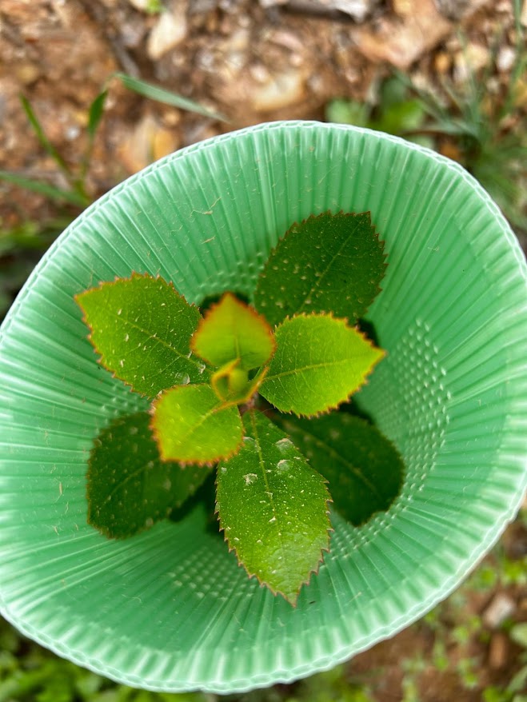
Q1. What would you say the width of the young red-tinged leaf at (273, 508) is?
A1. 25mm

Q2. I need the width of the green grass blade at (166, 97).
A2. 5mm

Q3. From the image, estimate how long the young red-tinged leaf at (273, 508) really is.
A3. 45mm

Q4. Find the distance between the green grass blade at (166, 97) and the camera.
A4. 357mm

Q5. What's the distance to the young red-tinged leaf at (273, 508) from the camera position?
A5. 220mm

